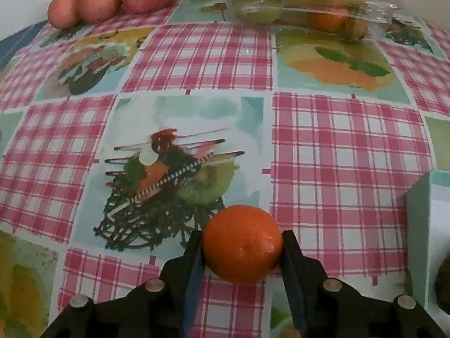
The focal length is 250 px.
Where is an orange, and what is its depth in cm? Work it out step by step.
Position in the image: (242, 240)
Edge pixels: (202, 244), (281, 244)
Span in the image = 281 - 202 = 79 px
Actual span ≈ 3.3 cm
Depth = focal length × actual span / span in the image = 250 × 3.3 / 79 = 10.4 cm
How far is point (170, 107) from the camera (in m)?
0.17
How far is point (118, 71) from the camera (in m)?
0.20
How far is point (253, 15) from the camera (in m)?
0.22
